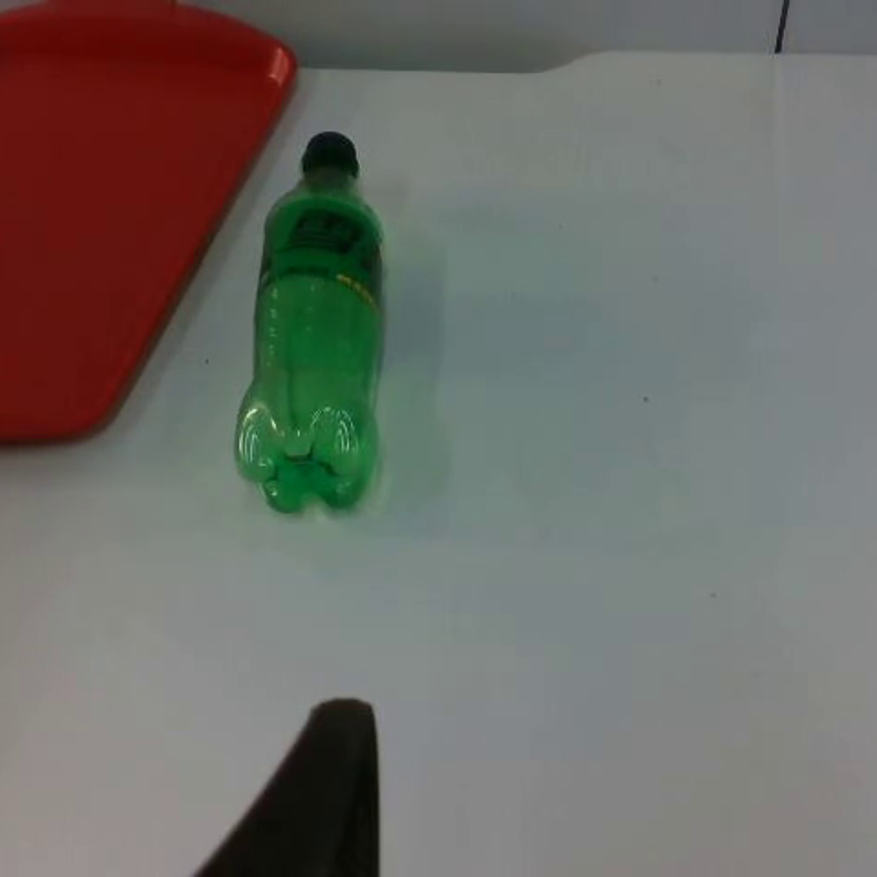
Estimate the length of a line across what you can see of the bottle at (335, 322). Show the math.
True size ≈ 5.9 cm
Edges: (254, 319), (382, 325)
Size in the image = √((382 − 254)² + (325 − 319)²) = 128 px
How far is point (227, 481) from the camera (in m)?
0.51
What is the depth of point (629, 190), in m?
0.63
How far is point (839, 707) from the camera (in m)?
0.42
